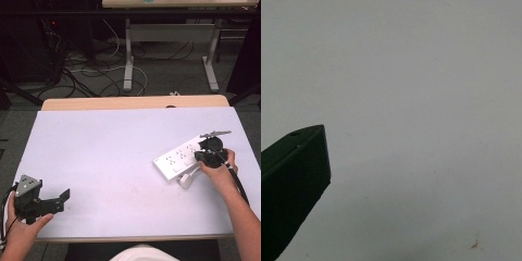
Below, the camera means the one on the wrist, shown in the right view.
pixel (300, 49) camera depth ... 0.262 metres
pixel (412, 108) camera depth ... 0.213 metres
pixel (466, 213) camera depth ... 0.156 metres
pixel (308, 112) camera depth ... 0.211 metres
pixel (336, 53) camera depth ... 0.259 metres
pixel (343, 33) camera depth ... 0.282 metres
